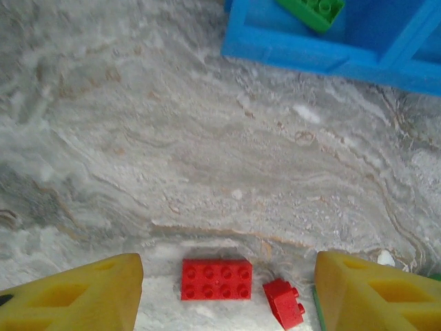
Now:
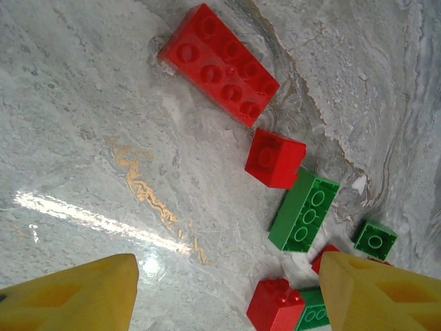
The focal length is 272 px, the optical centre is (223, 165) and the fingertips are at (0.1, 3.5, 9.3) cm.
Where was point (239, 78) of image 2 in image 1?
[224, 281]
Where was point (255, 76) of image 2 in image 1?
[232, 273]
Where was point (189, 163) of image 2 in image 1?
out of view
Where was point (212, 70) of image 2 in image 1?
[207, 288]
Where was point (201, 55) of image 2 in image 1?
[197, 286]
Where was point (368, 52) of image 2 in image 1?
[307, 184]
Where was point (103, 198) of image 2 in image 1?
out of view
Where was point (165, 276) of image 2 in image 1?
out of view
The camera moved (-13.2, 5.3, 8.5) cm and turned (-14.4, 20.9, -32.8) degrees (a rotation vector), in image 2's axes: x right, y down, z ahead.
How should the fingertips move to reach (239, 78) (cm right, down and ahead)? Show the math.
In image 1: (224, 281)
Lens distortion: small
With the camera's turn undone = (224, 281) rotated by (14.4, -20.9, 32.8) degrees = (81, 170)
Disparity in x = 81 - 239 = -158 px
Pixels from centre = 81 - 223 = -142 px
Depth = (focal length * move right - pixels from centre * move ahead) / disparity = (272 * (-13.2) - (-142) * 8.5) / (-158) = (-3590.4 - (-1207)) / (-158) = -2383.4 / (-158) = 15.1 cm
Right of the camera = (x - centre x) * depth / focal length = (239 - 223) * 15.1 / 272 = 0.9 cm
Down from the camera = (y - centre y) * depth / focal length = (78 - 165) * 15.1 / 272 = -4.8 cm
From the fingertips = (right, down, depth) - fingertips = (0.9, -4.8, 15.1) - (0.1, 3.5, 9.3) = (0.8, -8.3, 5.8) cm
Between the fingers? no
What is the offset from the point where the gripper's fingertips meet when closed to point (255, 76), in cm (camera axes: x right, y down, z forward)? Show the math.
In image 1: (232, 273)
Lens distortion: small
With the camera's turn undone = (232, 273) rotated by (14.4, -20.9, 32.8) degrees = (93, 167)
Disparity in x = 93 - 255 = -162 px
Pixels from centre = 93 - 223 = -130 px
Depth = (focal length * move right - pixels from centre * move ahead) / disparity = (272 * (-13.2) - (-130) * 8.5) / (-162) = (-3590.4 - (-1105)) / (-162) = -2485.4 / (-162) = 15.3 cm
Right of the camera = (x - centre x) * depth / focal length = (255 - 223) * 15.3 / 272 = 1.8 cm
Down from the camera = (y - centre y) * depth / focal length = (76 - 165) * 15.3 / 272 = -5.0 cm
From the fingertips = (right, down, depth) - fingertips = (1.8, -5.0, 15.3) - (0.1, 3.5, 9.3) = (1.7, -8.5, 6.0) cm
Between the fingers? no
